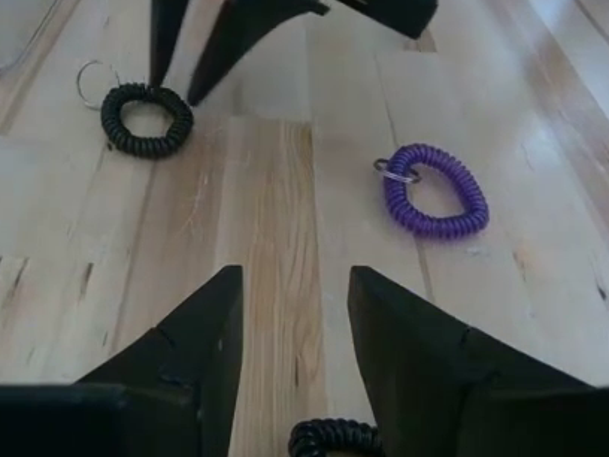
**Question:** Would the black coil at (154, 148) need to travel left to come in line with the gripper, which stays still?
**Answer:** No.

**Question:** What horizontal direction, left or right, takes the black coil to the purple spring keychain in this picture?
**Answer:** Right.

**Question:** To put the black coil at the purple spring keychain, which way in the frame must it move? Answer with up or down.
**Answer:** Down.

